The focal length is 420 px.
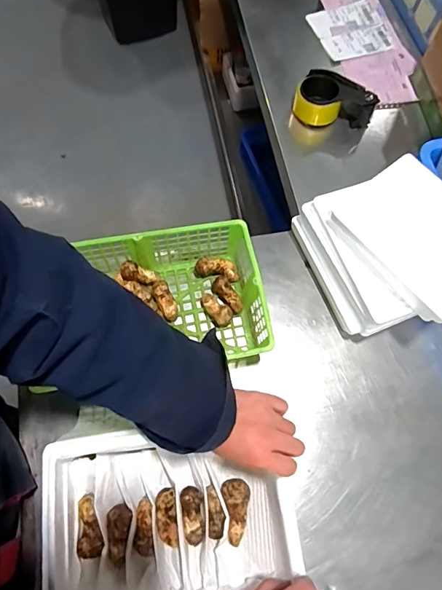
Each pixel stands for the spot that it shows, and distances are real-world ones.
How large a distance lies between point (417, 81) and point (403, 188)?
0.434m

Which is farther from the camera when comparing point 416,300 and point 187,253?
point 187,253

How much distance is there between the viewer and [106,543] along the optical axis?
553 millimetres

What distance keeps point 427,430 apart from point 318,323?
0.241m

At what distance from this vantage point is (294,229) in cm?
78.6

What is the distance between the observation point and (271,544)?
557mm

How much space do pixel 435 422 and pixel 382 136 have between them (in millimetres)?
582

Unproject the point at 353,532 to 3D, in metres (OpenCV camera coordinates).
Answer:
(0.196, 0.352, 0.625)

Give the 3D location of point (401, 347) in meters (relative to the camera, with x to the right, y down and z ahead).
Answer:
(0.313, 0.091, 0.727)

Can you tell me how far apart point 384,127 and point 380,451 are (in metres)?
0.656

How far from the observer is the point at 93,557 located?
0.552 meters

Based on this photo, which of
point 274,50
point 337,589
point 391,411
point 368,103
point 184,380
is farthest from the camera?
point 274,50

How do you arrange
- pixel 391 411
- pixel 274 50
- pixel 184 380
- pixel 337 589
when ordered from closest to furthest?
pixel 184 380
pixel 337 589
pixel 391 411
pixel 274 50

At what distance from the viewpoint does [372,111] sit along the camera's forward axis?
0.869m

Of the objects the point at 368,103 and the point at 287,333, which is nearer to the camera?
the point at 287,333

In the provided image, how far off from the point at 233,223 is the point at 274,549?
0.465 m

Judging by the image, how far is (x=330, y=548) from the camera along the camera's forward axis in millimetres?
617

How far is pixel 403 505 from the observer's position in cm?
63.6

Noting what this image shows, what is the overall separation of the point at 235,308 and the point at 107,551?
0.389 meters

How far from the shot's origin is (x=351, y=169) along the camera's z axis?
0.846m

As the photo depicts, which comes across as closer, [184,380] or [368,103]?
[184,380]

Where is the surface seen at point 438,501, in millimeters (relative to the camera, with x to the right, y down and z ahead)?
(333, 316, 644)

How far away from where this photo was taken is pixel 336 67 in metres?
0.933
